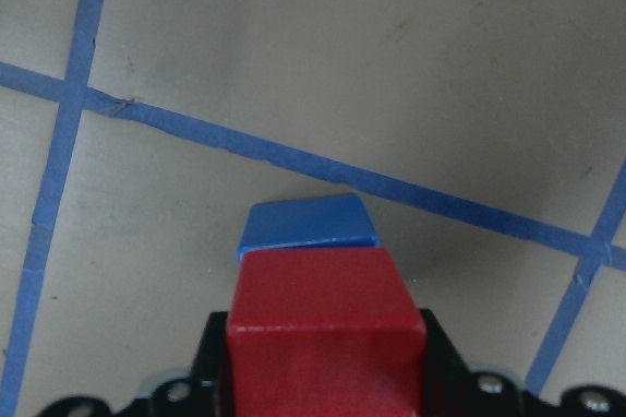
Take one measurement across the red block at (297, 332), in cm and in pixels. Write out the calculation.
Real size ≈ 4.8 cm
Endpoints: (227, 332), (424, 332)
Apparent size = 424 - 227 = 197 px
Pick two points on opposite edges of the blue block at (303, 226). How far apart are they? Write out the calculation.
Real size ≈ 4.7 cm
Endpoints: (244, 233), (369, 219)
Apparent size = sqrt((369 - 244)^2 + (233 - 219)^2) = 126 px
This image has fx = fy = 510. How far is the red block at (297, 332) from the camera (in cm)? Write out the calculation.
Depth = focal length * real size / apparent size = 510 * 4.8 / 197 = 12.4 cm
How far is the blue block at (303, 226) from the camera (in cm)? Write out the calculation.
Depth = focal length * real size / apparent size = 510 * 4.7 / 126 = 19.0 cm
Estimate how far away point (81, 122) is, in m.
0.21
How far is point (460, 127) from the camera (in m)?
0.21
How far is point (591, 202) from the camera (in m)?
0.22
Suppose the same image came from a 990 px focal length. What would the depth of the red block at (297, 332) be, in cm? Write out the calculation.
Depth = focal length * real size / apparent size = 990 * 4.8 / 197 = 24.1 cm
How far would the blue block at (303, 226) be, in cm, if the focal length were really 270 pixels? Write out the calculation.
Depth = focal length * real size / apparent size = 270 * 4.7 / 126 = 10.1 cm
